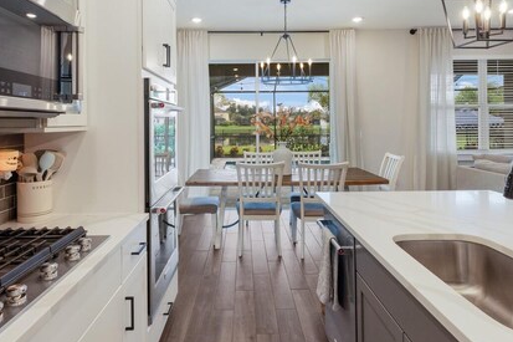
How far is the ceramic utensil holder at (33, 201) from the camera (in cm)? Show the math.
Edges: (26, 181), (26, 223)
Real span ≈ 18.7 cm
Span in the image = 223 − 181 = 42 px
Focal length ≈ 340 px
Depth = focal length × real span / span in the image = 340 × 18.7 / 42 = 151.4 cm
